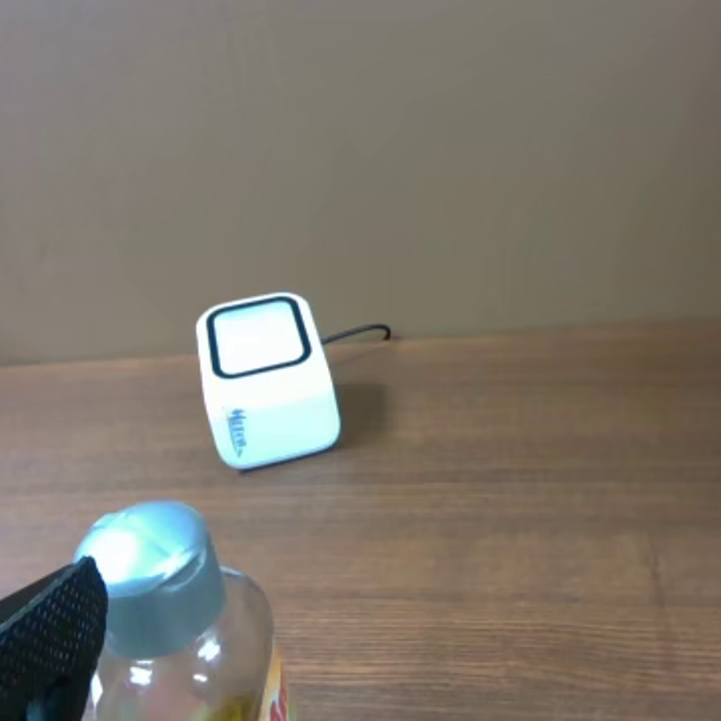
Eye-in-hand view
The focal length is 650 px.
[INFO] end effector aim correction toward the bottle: 55 mm to the left and 59 mm down
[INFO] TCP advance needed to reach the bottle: 39 mm
